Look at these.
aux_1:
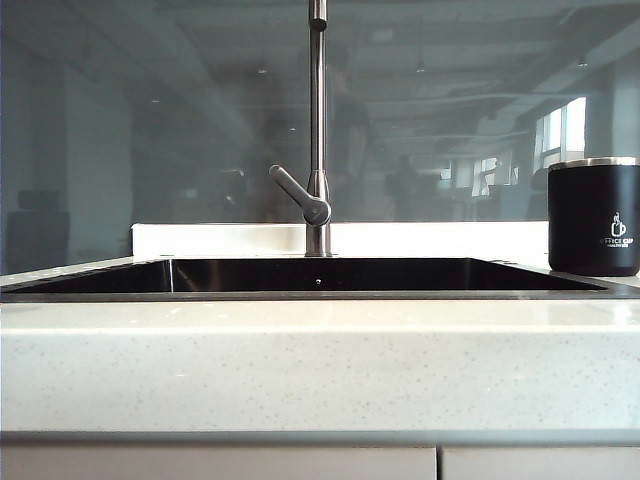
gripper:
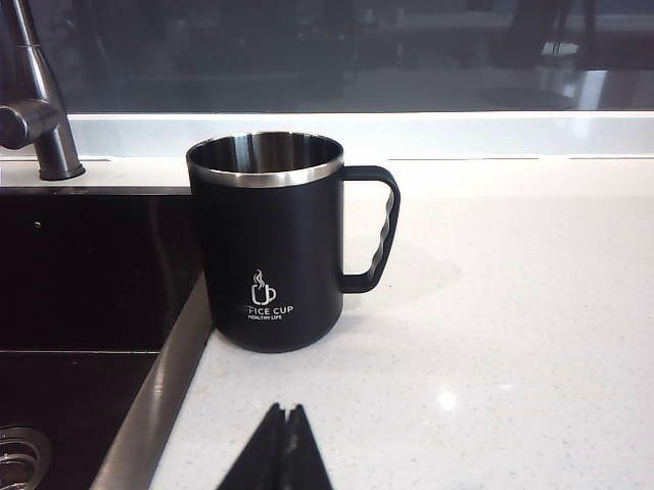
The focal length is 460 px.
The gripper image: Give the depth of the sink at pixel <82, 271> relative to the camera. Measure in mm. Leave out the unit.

502

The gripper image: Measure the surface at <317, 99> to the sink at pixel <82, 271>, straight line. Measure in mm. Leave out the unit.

339

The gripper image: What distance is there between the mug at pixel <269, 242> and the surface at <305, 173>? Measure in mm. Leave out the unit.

39

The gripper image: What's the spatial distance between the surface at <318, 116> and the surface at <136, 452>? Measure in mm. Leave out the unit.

461

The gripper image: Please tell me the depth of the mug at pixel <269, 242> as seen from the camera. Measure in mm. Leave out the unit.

230

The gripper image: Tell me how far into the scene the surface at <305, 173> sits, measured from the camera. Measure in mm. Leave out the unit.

220

